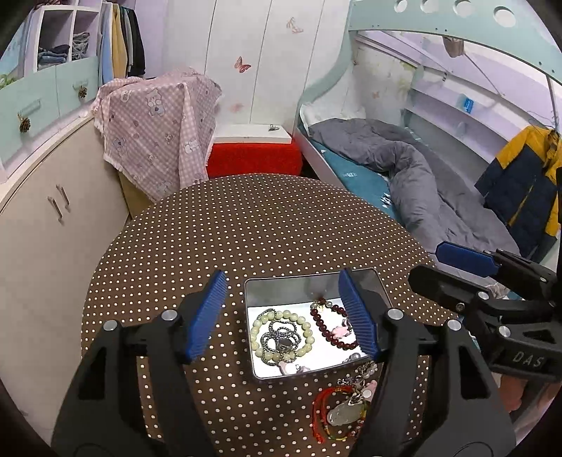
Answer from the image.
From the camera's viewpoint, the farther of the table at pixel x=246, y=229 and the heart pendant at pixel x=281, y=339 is the table.
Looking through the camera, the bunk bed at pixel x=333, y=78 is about 148.1 cm away.
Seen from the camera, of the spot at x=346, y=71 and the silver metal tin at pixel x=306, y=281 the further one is the spot at x=346, y=71.
